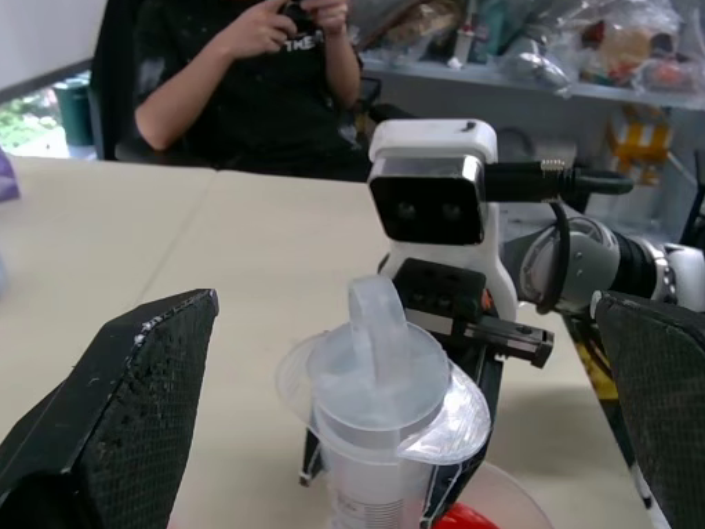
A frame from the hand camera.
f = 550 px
Question: Depth reading at pixel (159, 91)?
[1] 98 cm
[2] 153 cm
[3] 372 cm
[4] 238 cm
Answer: 1

Question: Compute the depth of the person at (257, 46) in camera coordinates.
[1] 93 cm
[2] 162 cm
Answer: 1

Question: Determine whether pixel (701, 388) is positioned at a distance of less than 10 cm from the camera.
[1] No
[2] Yes
Answer: 2

